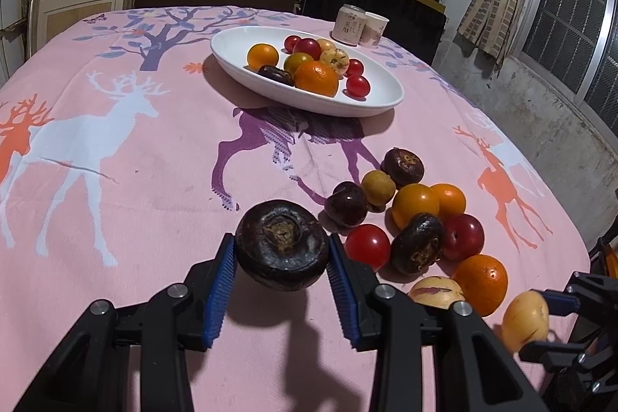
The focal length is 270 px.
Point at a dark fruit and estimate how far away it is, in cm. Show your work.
Location: (283, 246)
Opposite edges: (241, 219), (323, 271)
Apparent span = √((323 - 241)² + (271 - 219)²) = 97 px
True span ≈ 4.1 cm
Depth = focal length · true span / apparent span = 270 · 4.1 / 97 = 11.4 cm
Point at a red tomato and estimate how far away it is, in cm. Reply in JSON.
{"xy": [367, 244], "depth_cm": 14.4}
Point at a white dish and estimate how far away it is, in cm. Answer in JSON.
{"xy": [230, 45], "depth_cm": 32.2}
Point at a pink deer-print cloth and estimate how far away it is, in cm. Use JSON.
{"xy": [148, 157], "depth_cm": 18.3}
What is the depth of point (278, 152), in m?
0.221
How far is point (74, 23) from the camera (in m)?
0.847
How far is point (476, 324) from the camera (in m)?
0.053
